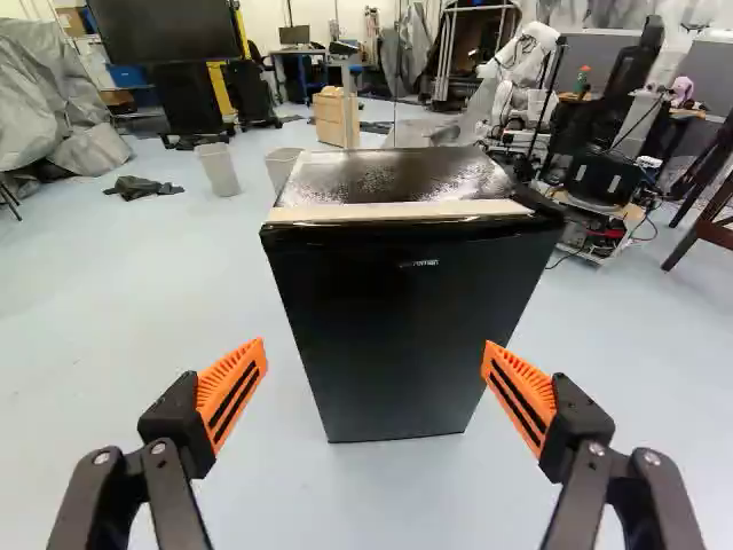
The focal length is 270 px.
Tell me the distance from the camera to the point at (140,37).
About 290cm from the camera.
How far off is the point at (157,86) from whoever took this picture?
The depth is 330cm.
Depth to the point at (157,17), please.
Close to 280cm.
